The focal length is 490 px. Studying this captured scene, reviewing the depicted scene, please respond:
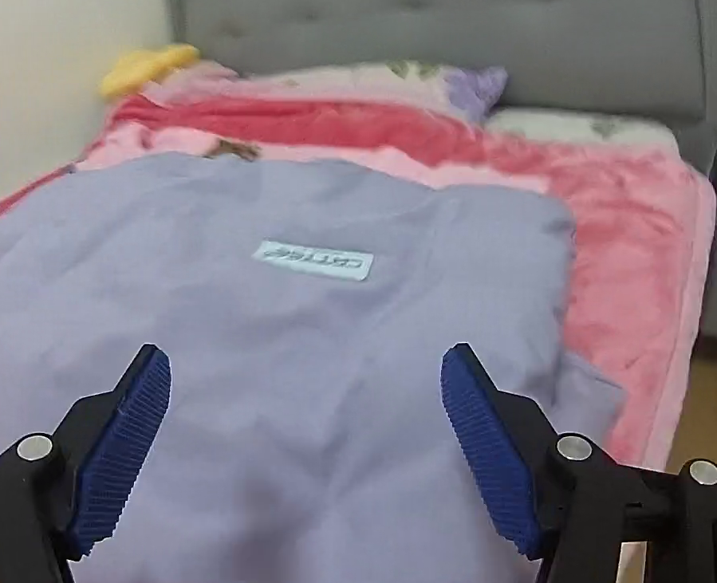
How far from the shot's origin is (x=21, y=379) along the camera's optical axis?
18.8 cm

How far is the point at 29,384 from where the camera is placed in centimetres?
18.5

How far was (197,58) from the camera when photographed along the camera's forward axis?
4.167 feet

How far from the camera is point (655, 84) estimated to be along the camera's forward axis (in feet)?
2.30

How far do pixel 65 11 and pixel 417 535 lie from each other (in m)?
1.59

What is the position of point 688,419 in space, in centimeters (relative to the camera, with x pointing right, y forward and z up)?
(64.0, 77.2, -26.3)

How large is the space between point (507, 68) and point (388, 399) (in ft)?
2.87

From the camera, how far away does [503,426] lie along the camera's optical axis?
8.9cm

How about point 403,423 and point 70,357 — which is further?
point 70,357

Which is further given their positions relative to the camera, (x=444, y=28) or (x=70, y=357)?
(x=444, y=28)

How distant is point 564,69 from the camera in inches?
31.03

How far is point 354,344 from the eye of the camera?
0.18 meters

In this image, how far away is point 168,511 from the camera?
139 mm

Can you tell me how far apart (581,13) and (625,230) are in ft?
1.66

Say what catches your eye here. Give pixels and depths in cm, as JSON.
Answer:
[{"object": "pink blanket", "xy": [636, 236], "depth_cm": 46.5}, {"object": "lilac garment", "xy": [276, 331], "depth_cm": 19.0}, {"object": "floral pillow", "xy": [435, 80], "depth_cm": 83.0}, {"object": "pale label", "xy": [313, 258], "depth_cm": 22.1}]

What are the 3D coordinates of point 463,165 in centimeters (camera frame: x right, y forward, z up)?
(14.4, 63.7, 16.6)

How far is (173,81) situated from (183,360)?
1.22 m

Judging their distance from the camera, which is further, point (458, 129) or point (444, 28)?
point (444, 28)
